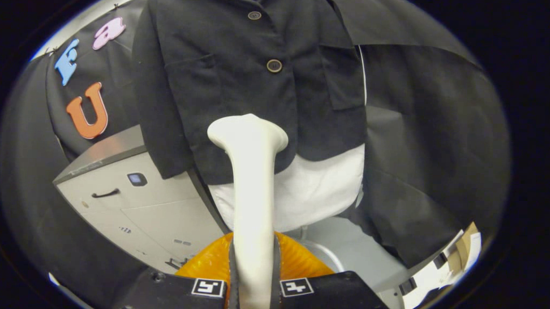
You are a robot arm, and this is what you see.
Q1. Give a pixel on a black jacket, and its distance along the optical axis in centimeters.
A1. <240, 71>, 23 centimeters

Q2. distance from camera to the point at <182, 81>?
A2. 21 centimeters.

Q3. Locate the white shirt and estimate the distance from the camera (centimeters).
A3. <306, 188>, 34 centimeters

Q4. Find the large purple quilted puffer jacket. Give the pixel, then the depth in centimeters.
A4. No large purple quilted puffer jacket in view, so I can't say.

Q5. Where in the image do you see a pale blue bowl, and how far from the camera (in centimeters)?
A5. I can't find the pale blue bowl in this picture.

